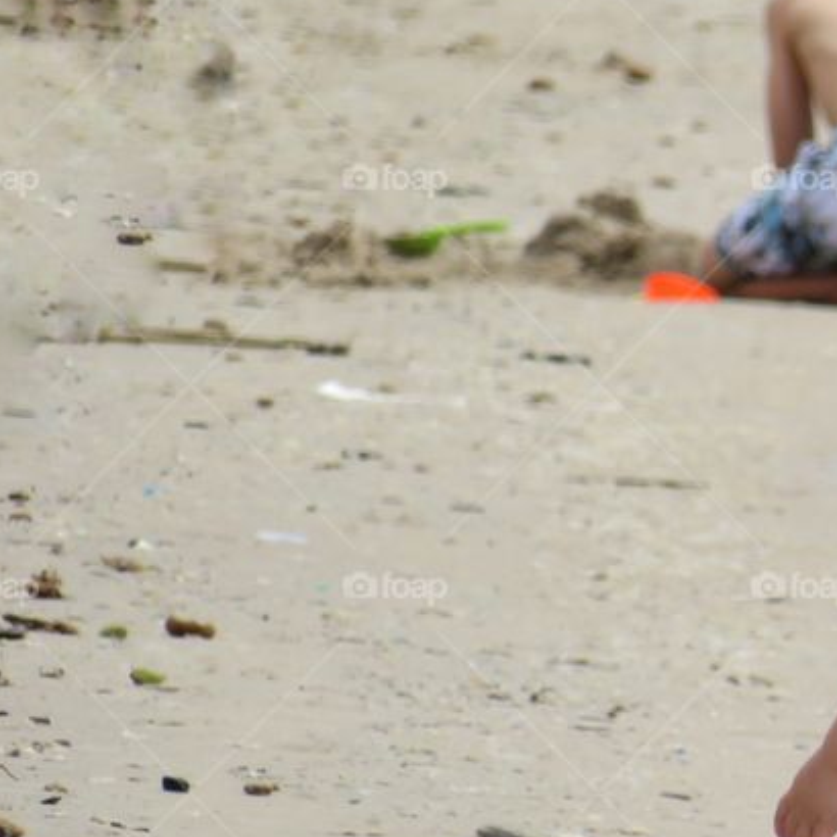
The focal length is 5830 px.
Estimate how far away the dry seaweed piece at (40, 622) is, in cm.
940.6
